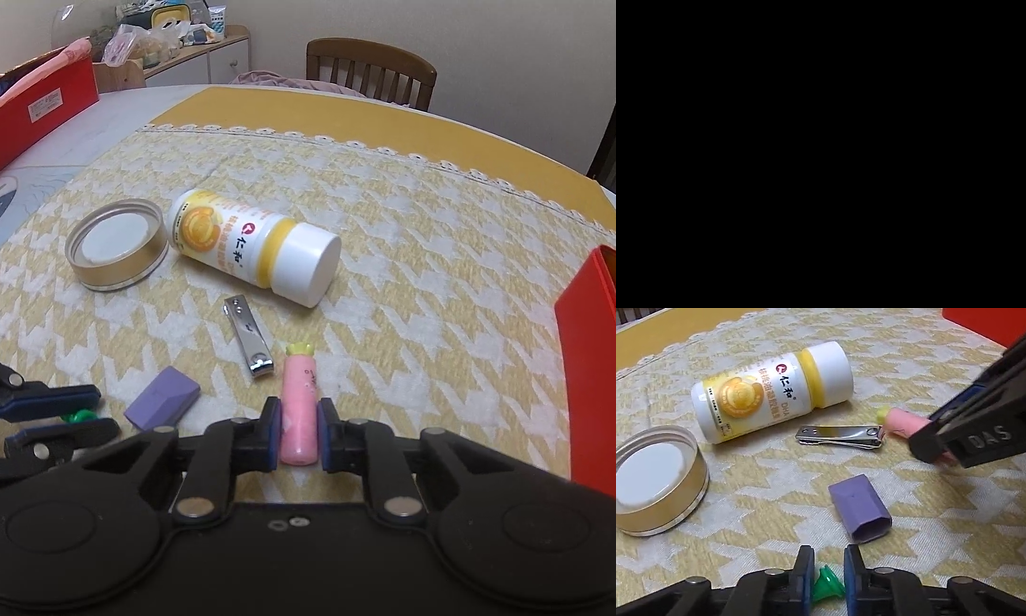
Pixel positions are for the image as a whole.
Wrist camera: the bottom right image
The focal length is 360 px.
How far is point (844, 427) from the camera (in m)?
0.23
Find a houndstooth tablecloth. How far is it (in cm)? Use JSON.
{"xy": [997, 557], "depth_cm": 16.3}
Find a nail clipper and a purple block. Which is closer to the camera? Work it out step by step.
Nail clipper: pixel (840, 436), depth: about 22.8 cm
Purple block: pixel (859, 508), depth: about 17.8 cm
Comparison: 17.8 < 22.8
Answer: purple block
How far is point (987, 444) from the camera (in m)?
0.11
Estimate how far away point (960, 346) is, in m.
0.31
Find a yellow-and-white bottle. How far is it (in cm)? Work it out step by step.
Position in the image: (771, 391)
Edge pixels: (696, 417), (849, 365)
Size in pixels = sqrt((849 - 696)^2 + (417 - 365)^2) = 162 px
True size: about 10.6 cm
Depth = focal length * true size / size in pixels = 360 * 10.6 / 162 = 23.6 cm
